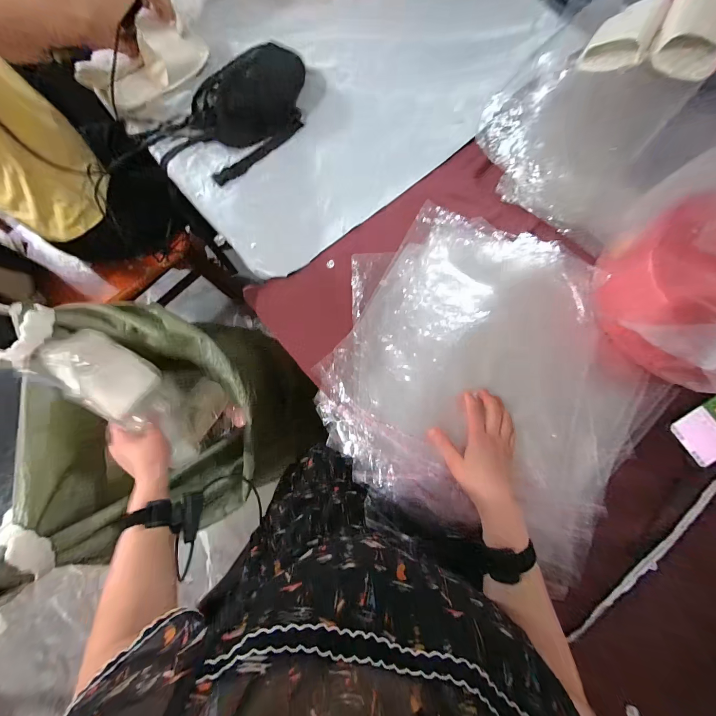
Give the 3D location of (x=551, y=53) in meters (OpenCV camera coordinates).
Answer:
(0.429, -0.674, 0.673)

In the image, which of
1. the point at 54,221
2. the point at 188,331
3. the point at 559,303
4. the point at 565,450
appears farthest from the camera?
the point at 54,221

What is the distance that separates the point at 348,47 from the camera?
0.737 m

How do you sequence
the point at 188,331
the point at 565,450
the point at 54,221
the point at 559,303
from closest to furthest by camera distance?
the point at 565,450 < the point at 559,303 < the point at 188,331 < the point at 54,221

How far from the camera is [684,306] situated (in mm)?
425

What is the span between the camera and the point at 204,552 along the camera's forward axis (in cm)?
106.6

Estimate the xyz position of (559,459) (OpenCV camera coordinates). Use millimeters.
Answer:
(298, 150, 450)

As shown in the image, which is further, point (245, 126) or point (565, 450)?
point (245, 126)

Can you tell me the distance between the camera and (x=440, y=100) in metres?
0.688

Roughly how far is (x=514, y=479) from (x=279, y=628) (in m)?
0.365

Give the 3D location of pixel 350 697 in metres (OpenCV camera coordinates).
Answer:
(-0.004, 0.200, 0.178)

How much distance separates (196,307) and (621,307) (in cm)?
135.0

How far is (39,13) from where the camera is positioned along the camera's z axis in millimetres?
467

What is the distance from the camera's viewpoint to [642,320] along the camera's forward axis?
17.67 inches

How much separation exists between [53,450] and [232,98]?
707mm

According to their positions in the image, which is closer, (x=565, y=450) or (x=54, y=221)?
(x=565, y=450)

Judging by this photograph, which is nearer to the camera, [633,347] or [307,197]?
[633,347]

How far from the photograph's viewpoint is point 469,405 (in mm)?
469

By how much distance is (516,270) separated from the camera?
0.519 m

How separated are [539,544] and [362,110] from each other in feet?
2.897

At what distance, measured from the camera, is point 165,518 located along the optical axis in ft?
1.448

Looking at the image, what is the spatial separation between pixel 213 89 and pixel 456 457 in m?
0.812

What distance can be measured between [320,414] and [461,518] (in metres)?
0.251
